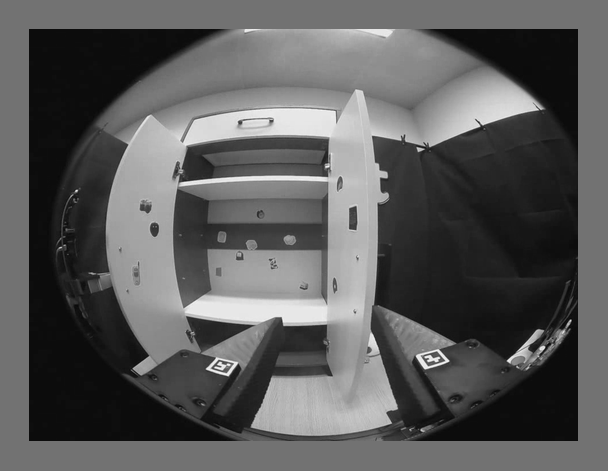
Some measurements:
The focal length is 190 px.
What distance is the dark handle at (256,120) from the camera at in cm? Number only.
45.6
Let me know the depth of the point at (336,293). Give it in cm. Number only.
39.1
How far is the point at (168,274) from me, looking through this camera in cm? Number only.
38.9
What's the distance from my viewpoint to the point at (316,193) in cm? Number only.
63.1
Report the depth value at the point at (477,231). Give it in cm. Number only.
65.8
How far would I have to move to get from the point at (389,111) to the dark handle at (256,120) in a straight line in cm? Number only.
184.8
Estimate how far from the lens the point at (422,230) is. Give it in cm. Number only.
94.4
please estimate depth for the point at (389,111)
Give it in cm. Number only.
141.5
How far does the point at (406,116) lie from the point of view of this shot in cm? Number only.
143.5
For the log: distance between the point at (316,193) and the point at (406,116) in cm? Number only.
194.6
